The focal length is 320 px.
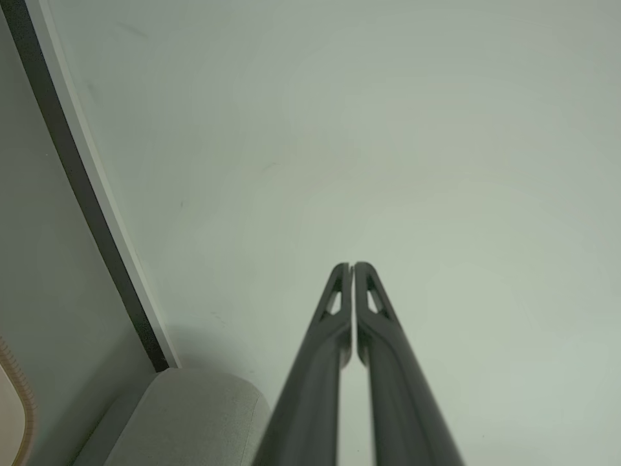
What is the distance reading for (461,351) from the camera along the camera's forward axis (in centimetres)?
74.8

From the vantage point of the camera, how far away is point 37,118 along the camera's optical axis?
555 millimetres

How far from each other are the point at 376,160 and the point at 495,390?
73.9cm

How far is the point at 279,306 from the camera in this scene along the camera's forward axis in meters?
0.734

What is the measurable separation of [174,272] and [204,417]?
0.995 feet

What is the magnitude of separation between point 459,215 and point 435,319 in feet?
0.889

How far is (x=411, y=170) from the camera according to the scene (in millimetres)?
552

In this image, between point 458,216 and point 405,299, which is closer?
point 458,216

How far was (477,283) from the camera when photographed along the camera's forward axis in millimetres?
649

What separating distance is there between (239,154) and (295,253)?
0.220 meters

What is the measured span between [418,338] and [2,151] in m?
0.854

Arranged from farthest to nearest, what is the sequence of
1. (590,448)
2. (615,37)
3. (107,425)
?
(590,448)
(107,425)
(615,37)

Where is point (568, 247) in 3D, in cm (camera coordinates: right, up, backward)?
(52.6, -2.8, -58.1)

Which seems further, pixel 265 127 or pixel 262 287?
pixel 262 287

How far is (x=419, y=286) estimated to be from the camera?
670mm

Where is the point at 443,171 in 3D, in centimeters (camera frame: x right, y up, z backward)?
(23.8, 11.2, -54.6)

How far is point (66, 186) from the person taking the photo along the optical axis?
0.610 meters

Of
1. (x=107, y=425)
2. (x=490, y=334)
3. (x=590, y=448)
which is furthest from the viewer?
(x=590, y=448)

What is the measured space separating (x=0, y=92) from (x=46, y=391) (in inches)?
19.08

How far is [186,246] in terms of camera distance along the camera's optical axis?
678 mm

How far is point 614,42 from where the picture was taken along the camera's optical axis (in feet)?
1.379

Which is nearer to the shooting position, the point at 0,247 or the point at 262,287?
the point at 0,247

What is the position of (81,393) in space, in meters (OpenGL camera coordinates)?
(-0.446, -0.314, -0.631)
